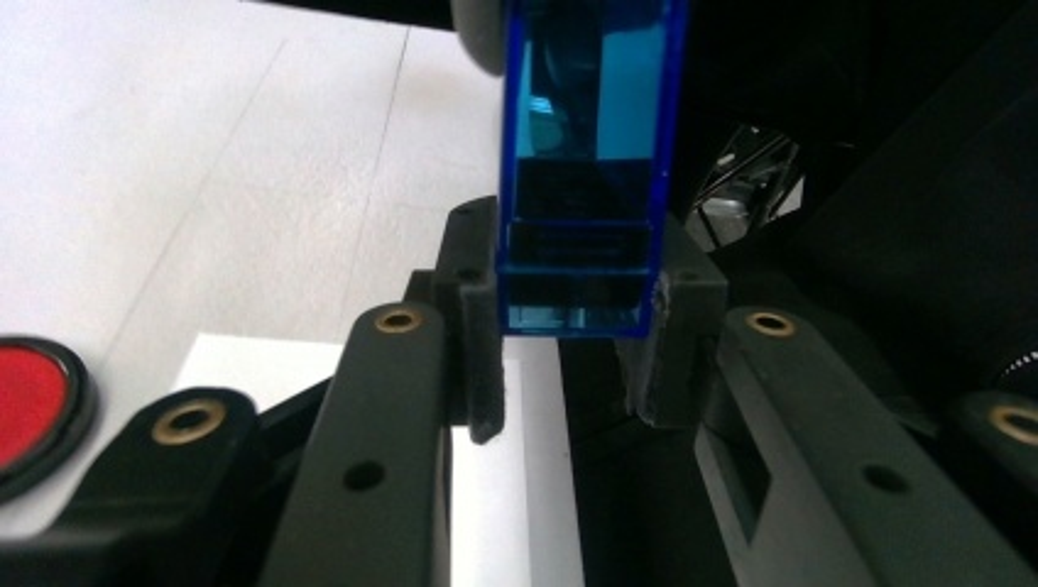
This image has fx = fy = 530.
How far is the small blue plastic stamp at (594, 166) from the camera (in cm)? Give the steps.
Physical size ≈ 2.6 cm
Opposite edges: (503, 162), (667, 171)
Size in the image = √((667 - 503)² + (171 - 162)²) = 164 px
Depth = focal length × physical size / size in the image = 530 × 2.6 / 164 = 8.4 cm
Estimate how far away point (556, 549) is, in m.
0.208
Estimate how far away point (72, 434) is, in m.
0.192
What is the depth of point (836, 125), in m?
0.337
